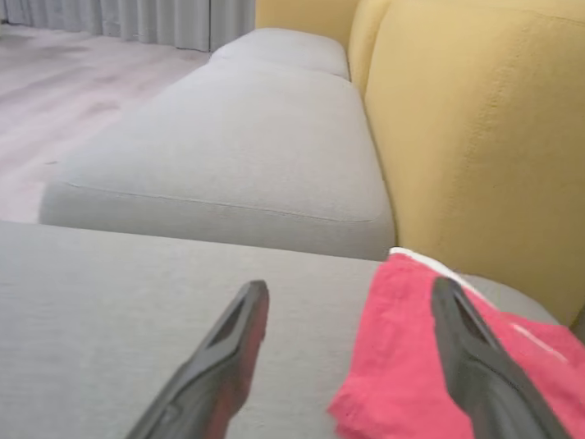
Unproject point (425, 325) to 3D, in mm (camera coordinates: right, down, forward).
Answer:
(89, 71, 258)

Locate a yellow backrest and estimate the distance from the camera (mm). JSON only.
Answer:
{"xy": [516, 120], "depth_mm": 471}

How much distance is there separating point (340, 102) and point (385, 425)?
3.522 ft

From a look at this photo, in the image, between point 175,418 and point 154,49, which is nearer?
point 175,418

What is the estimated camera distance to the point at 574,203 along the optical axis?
0.503 metres

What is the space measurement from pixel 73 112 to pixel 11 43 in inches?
64.97

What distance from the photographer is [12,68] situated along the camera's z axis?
98.17 inches

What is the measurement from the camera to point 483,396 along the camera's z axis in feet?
0.228

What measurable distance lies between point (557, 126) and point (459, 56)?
0.176m

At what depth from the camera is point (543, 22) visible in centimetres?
44.6

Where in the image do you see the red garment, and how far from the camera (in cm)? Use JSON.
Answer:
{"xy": [393, 374], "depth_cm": 24.3}

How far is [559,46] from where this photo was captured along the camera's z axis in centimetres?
43.8

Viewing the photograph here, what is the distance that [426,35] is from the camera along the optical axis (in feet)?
2.559

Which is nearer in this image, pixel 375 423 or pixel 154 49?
pixel 375 423

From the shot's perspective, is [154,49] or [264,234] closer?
[264,234]

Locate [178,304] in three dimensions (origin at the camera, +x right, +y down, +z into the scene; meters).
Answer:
(-0.098, 0.074, 0.359)

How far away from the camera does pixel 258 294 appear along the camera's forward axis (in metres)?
0.100

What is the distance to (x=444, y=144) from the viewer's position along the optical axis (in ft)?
1.832

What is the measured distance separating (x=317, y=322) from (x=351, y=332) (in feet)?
0.104
